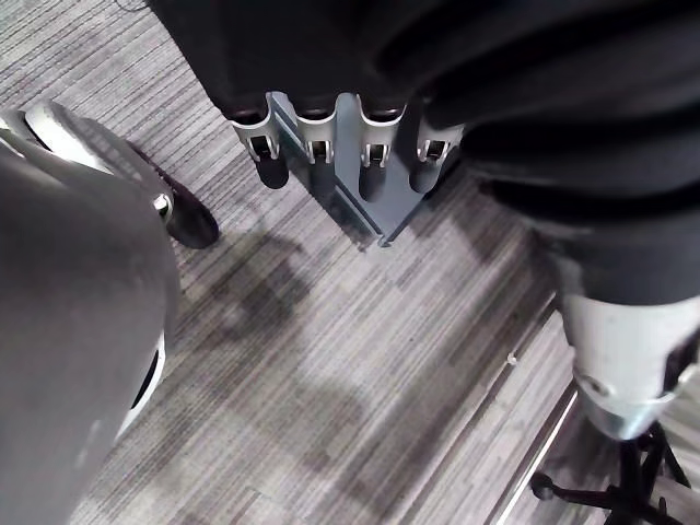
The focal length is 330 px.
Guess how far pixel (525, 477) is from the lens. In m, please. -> roughly 0.666 meters
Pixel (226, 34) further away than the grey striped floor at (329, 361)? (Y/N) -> N
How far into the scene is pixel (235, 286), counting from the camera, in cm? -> roughly 55.2 centimeters
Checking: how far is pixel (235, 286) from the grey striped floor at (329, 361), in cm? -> roughly 21.8 centimeters
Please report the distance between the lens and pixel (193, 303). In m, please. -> roughly 0.529 meters
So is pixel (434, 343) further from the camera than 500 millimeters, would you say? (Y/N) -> Y
